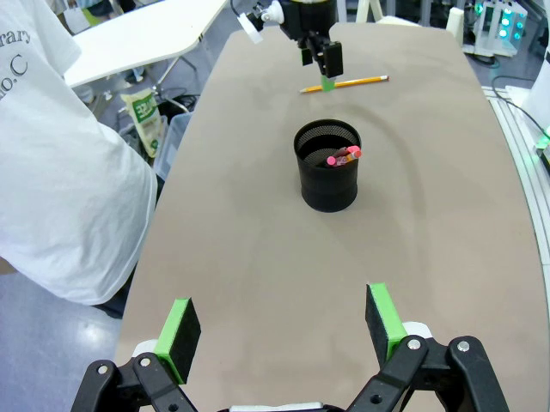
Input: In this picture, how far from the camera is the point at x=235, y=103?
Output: 59.1 cm
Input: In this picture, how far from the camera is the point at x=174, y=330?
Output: 11.4 cm
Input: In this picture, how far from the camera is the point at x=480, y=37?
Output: 177.4 cm
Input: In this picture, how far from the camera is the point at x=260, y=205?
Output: 45.9 cm
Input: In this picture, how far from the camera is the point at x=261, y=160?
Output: 50.3 cm
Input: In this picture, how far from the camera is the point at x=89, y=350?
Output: 135.9 cm
